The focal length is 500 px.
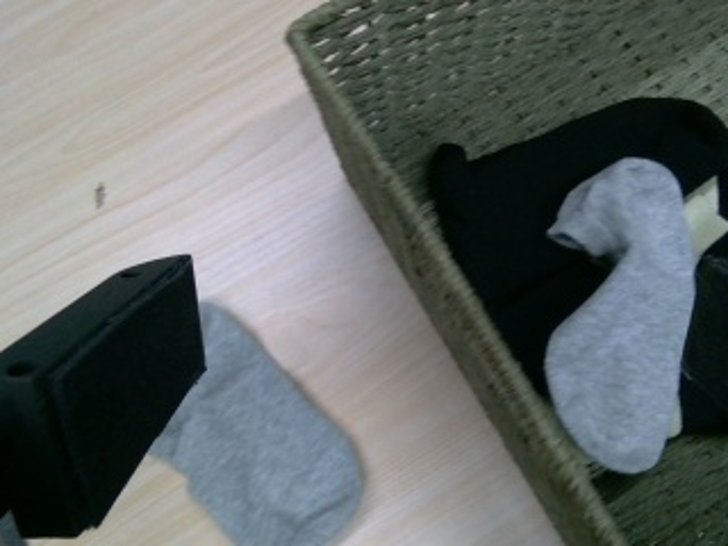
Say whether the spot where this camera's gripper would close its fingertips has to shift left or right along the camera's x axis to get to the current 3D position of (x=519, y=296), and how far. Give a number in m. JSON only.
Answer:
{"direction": "right", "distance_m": 0.058}

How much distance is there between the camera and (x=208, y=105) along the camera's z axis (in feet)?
1.023

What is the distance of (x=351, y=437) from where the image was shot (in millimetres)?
261

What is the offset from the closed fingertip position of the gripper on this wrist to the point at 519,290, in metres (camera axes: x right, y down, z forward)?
(0.058, 0.007, 0.131)

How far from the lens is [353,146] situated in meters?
0.187

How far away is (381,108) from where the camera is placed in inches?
9.92

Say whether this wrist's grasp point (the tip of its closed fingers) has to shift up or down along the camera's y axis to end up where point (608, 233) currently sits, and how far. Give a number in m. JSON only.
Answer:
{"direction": "up", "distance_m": 0.020}

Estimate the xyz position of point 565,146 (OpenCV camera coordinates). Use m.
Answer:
(0.112, -0.070, 0.265)

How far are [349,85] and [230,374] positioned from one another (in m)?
0.161

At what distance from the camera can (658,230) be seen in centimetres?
21.5

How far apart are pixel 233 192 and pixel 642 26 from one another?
0.266 meters

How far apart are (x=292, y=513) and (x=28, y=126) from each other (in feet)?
0.922

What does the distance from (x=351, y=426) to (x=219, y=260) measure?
11.9 centimetres

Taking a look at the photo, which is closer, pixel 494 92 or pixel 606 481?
pixel 606 481

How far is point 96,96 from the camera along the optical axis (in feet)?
1.058

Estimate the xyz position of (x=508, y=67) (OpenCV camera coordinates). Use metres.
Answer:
(0.084, -0.119, 0.278)

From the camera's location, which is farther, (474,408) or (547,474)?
(474,408)

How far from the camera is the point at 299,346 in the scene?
0.900ft

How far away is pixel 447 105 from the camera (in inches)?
11.17

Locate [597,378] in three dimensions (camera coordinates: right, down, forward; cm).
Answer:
(10.3, 4.7, 20.9)

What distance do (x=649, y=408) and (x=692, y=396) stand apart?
0.035 metres

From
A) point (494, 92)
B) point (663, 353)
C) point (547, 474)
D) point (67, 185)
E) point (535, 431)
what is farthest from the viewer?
point (67, 185)

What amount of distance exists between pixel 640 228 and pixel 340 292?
15.5cm

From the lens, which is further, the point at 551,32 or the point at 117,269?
the point at 117,269

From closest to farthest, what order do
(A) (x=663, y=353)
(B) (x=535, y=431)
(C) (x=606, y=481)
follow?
1. (B) (x=535, y=431)
2. (A) (x=663, y=353)
3. (C) (x=606, y=481)

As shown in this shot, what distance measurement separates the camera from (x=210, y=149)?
12.03 inches

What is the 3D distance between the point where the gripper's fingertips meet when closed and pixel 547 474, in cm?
10.4
